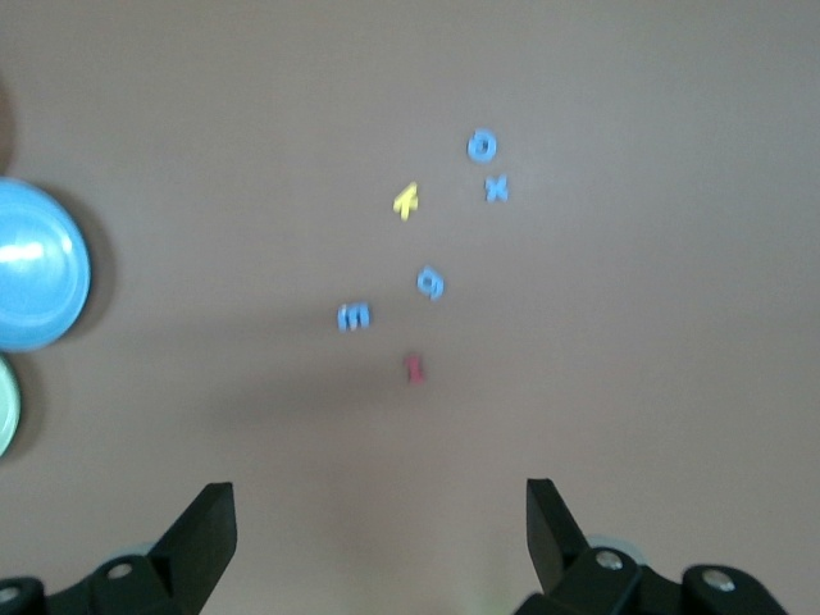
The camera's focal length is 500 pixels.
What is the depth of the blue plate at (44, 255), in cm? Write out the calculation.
True size ≈ 18.1 cm
Opposite edges: (44, 194), (44, 345)
Size in the image = 345 − 194 = 151 px
Depth = focal length × true size ÷ size in the image = 500 × 18.1 ÷ 151 = 59.9 cm
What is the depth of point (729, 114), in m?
0.552
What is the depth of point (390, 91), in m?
0.561
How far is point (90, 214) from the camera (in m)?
0.594
